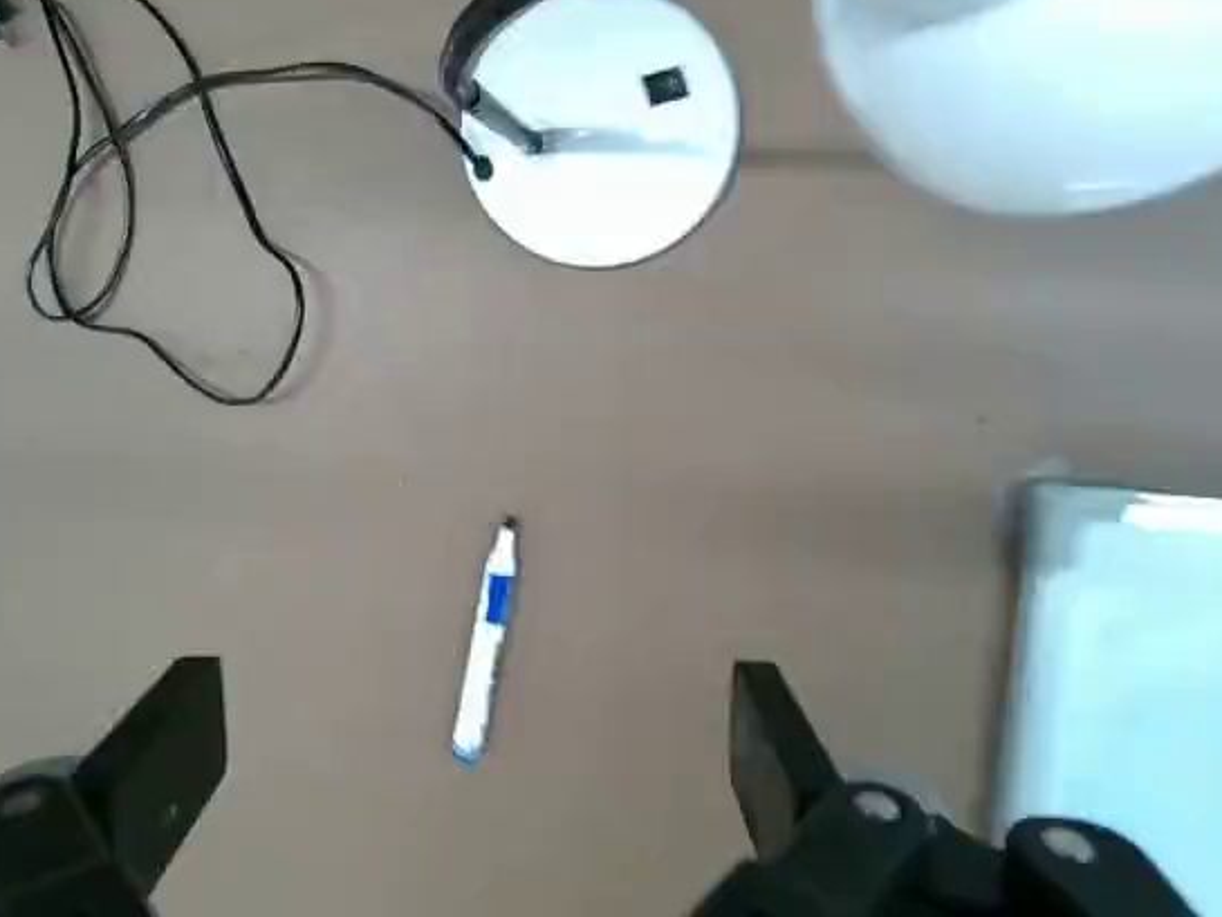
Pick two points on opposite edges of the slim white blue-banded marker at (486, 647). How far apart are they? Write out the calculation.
True size ≈ 13.4 cm
Edges: (465, 760), (511, 518)
Size in the image = √((511 - 465)² + (760 - 518)²) = 246 px
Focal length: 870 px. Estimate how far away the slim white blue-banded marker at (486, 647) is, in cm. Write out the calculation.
Depth = focal length × true size / size in the image = 870 × 13.4 / 246 = 47.4 cm
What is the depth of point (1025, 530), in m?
0.428
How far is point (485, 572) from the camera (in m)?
0.460
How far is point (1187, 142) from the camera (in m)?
0.168
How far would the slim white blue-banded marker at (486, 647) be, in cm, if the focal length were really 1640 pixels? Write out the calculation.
Depth = focal length × true size / size in the image = 1640 × 13.4 / 246 = 89.3 cm
